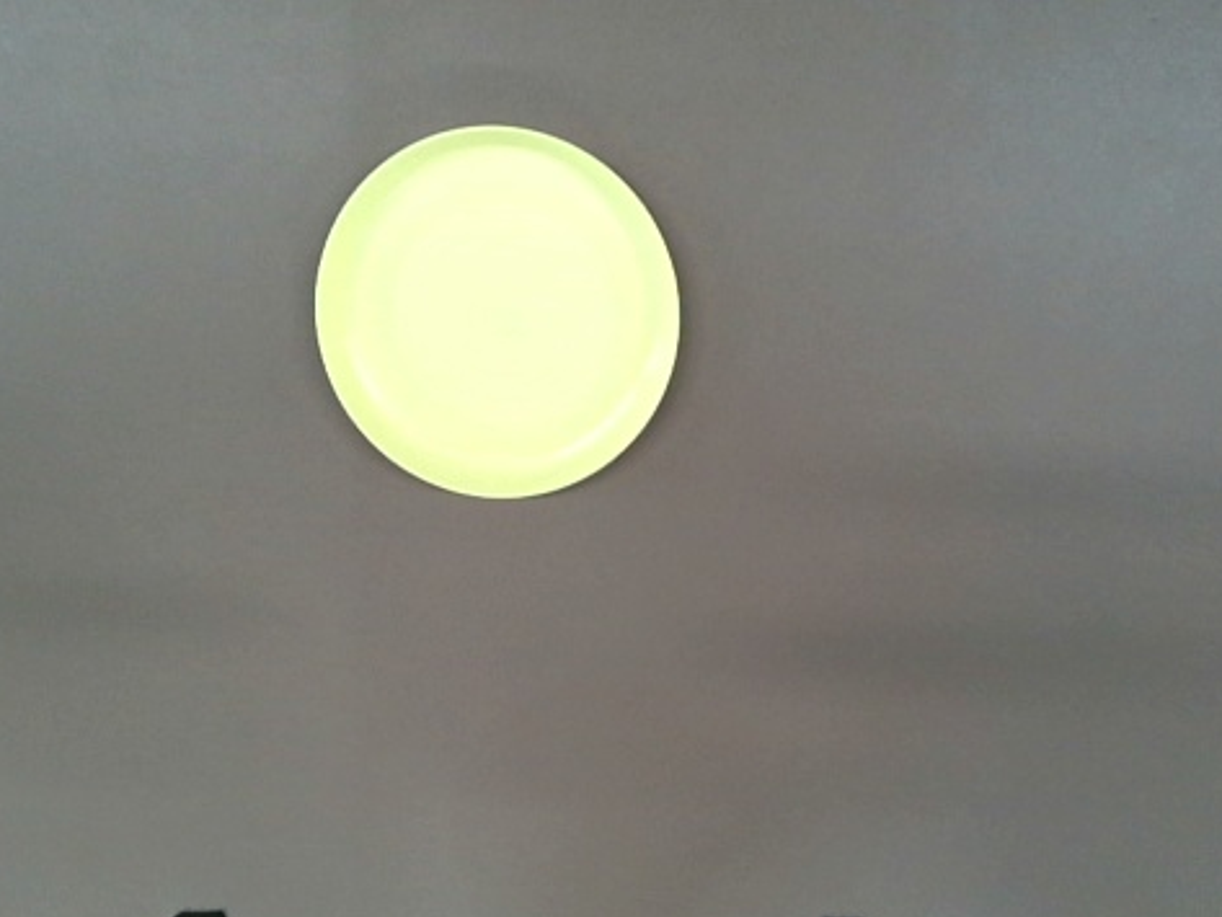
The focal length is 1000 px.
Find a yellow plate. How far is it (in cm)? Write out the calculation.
Location: (494, 298)
Opposite edges: (497, 127), (497, 497)
Apparent size = 497 - 127 = 370 px
True size ~ 18.5 cm
Depth = focal length * true size / apparent size = 1000 * 18.5 / 370 = 50.0 cm
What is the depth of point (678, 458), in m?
0.55
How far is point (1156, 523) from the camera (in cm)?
56.4
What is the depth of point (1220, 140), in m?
0.50
